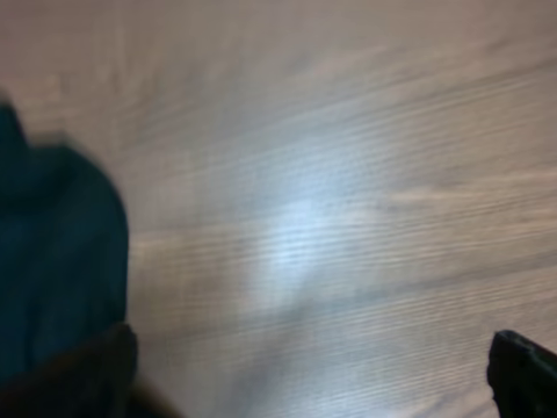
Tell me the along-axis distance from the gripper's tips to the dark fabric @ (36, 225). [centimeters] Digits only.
14.3

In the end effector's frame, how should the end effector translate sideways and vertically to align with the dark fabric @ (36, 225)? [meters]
0.181 left / 0.044 down

